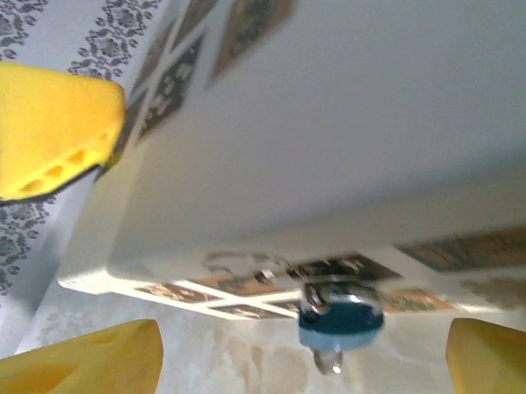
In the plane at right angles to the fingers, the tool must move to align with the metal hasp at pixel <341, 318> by 0.01 m to the right and 0.01 m up.
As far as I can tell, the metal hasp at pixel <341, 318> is 0.09 m from the camera.
